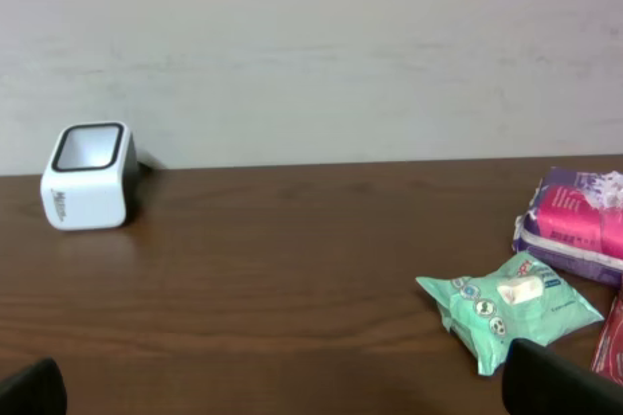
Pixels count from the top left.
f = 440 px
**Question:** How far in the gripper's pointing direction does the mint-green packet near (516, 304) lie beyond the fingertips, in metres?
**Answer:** ~0.19 m

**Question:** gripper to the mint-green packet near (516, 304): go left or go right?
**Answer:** right

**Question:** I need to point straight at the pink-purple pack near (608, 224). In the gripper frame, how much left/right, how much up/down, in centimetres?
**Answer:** 27 cm right; 7 cm down

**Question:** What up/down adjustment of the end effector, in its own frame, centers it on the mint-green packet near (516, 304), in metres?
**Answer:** 0.10 m down

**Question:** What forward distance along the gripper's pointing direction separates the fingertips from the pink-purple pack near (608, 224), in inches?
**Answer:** ~10 in

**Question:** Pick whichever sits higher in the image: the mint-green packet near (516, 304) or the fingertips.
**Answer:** the mint-green packet near (516, 304)

